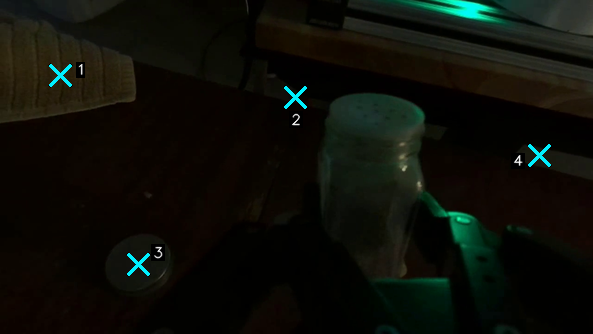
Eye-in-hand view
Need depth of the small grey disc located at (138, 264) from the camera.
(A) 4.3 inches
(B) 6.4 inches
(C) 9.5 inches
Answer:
C
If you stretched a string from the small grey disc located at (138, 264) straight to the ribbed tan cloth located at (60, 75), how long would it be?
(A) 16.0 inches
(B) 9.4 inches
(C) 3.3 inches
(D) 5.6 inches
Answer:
B
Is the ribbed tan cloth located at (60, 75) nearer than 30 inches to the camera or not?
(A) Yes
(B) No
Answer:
A
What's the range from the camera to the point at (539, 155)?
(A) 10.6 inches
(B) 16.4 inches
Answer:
B
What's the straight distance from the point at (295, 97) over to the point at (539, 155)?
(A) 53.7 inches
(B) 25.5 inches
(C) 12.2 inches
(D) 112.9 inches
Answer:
C
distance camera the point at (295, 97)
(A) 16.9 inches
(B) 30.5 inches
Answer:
A
